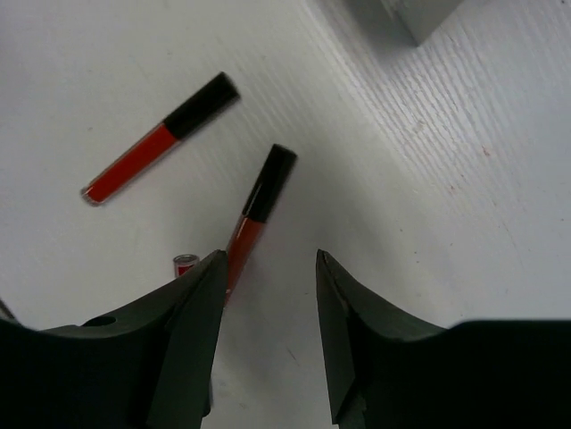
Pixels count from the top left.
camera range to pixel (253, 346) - 21 centimeters
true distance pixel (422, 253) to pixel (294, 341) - 9 centimeters
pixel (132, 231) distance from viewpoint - 20 centimeters
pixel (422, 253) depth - 18 centimeters
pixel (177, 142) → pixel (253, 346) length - 12 centimeters
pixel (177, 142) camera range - 18 centimeters
